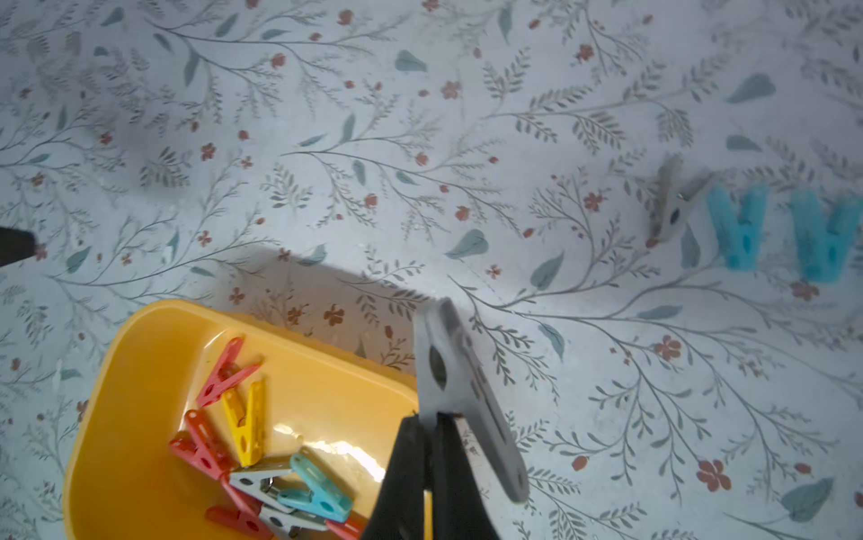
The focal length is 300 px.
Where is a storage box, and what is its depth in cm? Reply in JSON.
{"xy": [140, 355], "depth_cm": 21.7}
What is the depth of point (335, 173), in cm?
26.6
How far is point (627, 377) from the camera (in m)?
0.208
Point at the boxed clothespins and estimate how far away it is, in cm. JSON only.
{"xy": [247, 449], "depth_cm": 23.0}
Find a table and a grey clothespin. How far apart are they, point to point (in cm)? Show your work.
Table: at (327, 141), depth ≈ 27.2 cm
Grey clothespin: at (459, 393), depth ≈ 8.3 cm
Offset in the image plane ≈ 16.9 cm
Depth offset = 27.2 − 8.3 = 18.9 cm
Distance = √(offset in the image plane² + depth offset²) = √(16.9² + 18.9²) = 25.4 cm
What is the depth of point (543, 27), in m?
0.249
